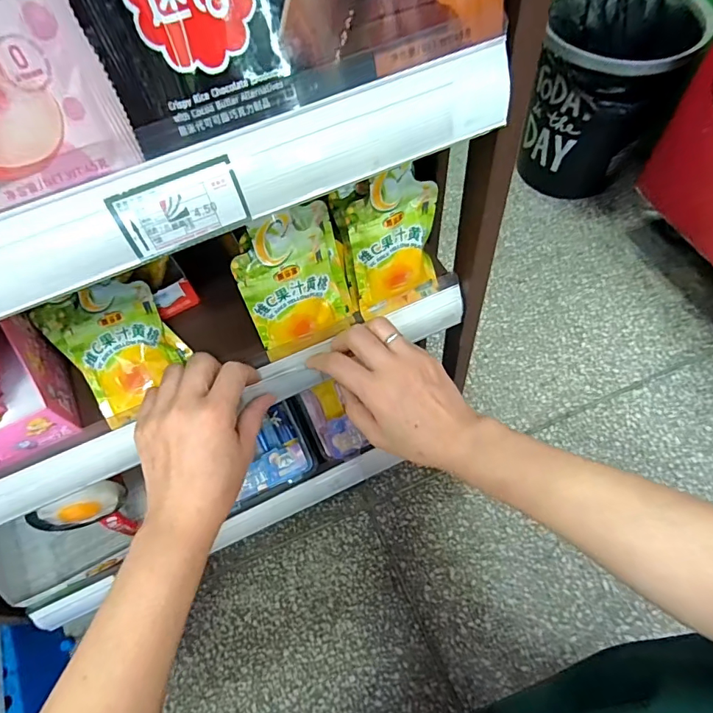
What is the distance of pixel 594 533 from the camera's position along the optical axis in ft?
0.954

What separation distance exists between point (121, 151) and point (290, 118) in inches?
3.23

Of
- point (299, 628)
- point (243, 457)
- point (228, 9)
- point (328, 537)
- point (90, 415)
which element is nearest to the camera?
point (228, 9)

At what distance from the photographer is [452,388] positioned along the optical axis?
0.367 meters

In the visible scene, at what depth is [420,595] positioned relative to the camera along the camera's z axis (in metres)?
0.616

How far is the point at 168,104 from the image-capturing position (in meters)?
0.217

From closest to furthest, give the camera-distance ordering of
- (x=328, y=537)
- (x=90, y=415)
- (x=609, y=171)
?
(x=90, y=415)
(x=328, y=537)
(x=609, y=171)

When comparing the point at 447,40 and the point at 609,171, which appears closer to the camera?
the point at 447,40

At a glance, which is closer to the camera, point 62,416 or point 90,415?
point 62,416

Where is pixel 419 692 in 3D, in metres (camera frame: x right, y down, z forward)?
(0.081, 0.438, 0.559)

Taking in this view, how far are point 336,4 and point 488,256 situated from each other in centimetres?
22.8

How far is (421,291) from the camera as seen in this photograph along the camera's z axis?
1.429ft

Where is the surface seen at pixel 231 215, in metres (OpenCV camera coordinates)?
(-0.067, -0.074, 0.251)

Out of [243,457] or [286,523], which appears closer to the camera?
[243,457]

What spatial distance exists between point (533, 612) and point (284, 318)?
1.757 ft

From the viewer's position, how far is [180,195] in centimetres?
23.6

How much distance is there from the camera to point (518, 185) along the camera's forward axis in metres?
1.012

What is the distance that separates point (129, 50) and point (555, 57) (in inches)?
31.85

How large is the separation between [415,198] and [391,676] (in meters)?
0.582

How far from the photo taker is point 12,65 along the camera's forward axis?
0.620ft

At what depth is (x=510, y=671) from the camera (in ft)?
1.858

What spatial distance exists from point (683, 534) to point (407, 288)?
27.1 centimetres

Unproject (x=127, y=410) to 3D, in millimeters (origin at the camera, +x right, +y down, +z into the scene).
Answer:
(-194, 48, 383)
